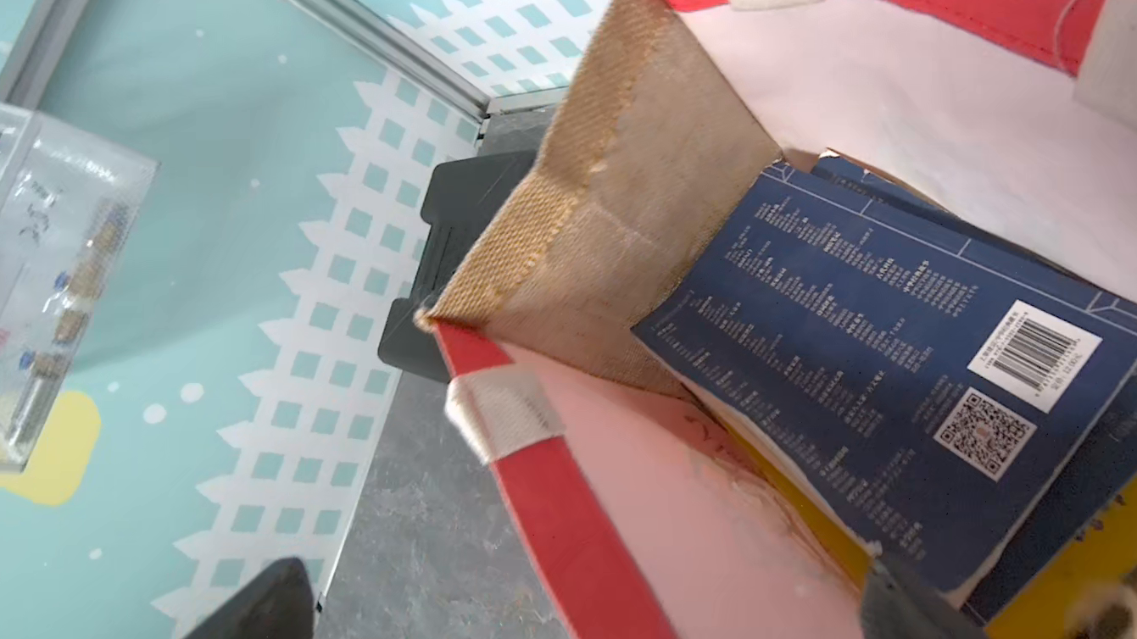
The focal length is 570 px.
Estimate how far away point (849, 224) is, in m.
0.294
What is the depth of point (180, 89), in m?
0.599
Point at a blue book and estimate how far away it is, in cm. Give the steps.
Location: (922, 363)
Opposite edges: (794, 471), (967, 236)
Size in pixels = sqrt((967 - 794)^2 + (471 - 236)^2) = 292 px
Actual size ≈ 12.6 cm
Depth = focal length * actual size / size in pixels = 570 * 12.6 / 292 = 24.6 cm
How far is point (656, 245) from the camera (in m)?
0.313
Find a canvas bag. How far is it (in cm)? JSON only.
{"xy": [900, 42], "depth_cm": 20.2}
